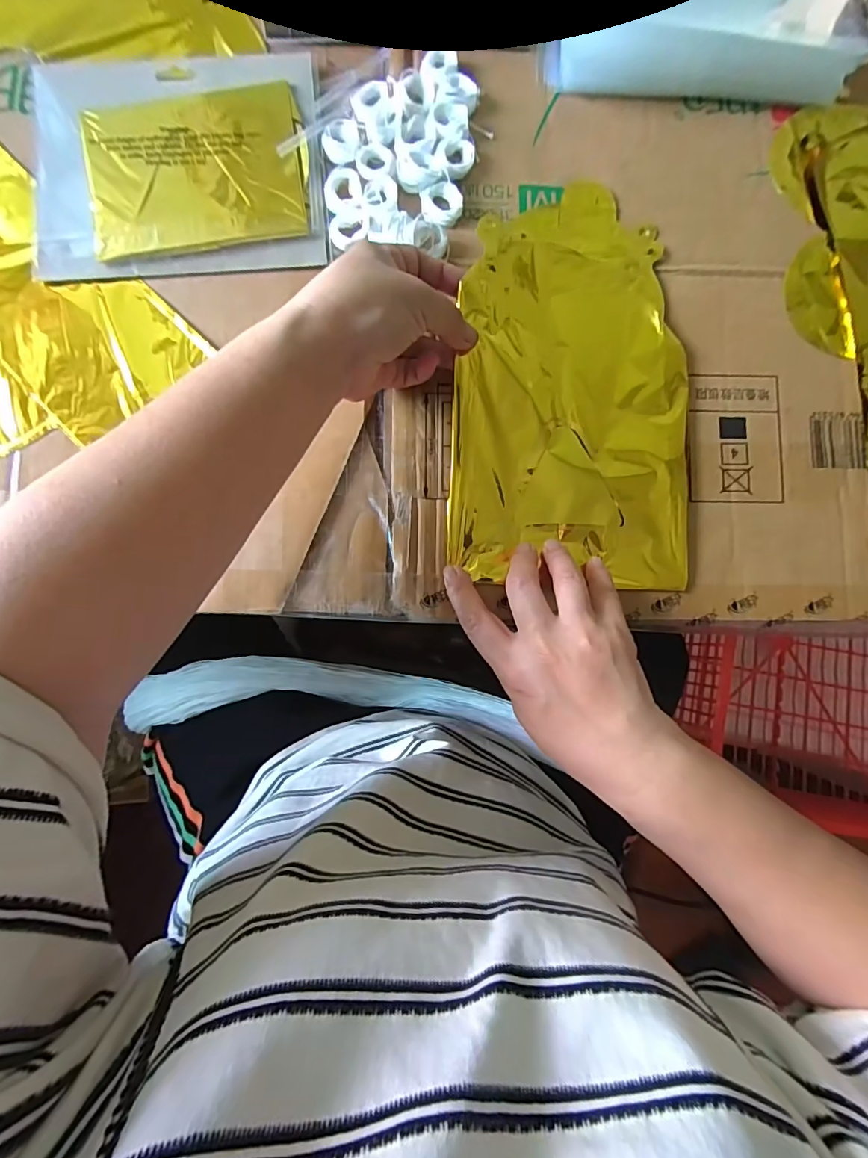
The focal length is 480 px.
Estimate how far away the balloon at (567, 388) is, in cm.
31.6
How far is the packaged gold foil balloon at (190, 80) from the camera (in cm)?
33.0
